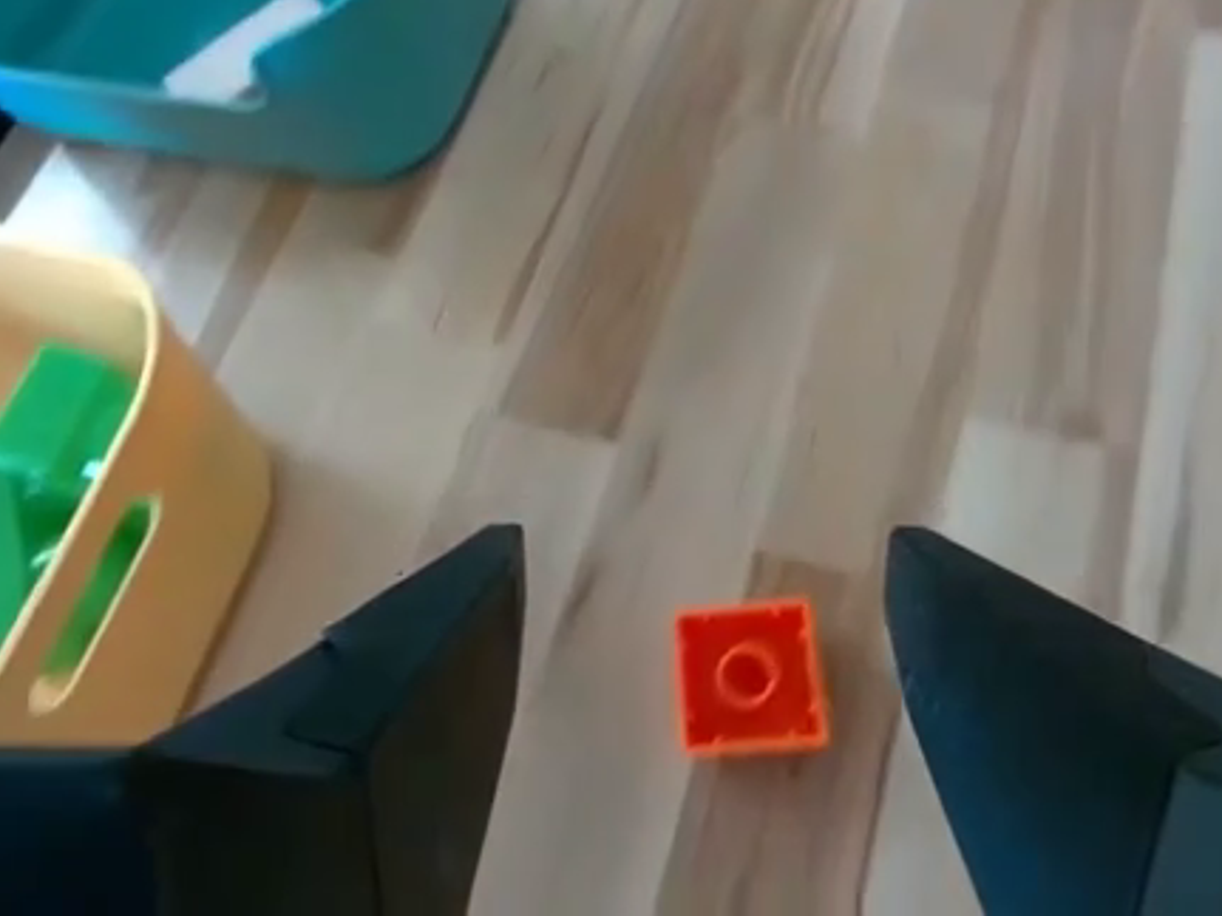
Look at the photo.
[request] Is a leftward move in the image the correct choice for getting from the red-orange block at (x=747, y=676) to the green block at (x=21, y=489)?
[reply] yes
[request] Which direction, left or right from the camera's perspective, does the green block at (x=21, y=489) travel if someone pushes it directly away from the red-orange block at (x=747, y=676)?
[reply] left
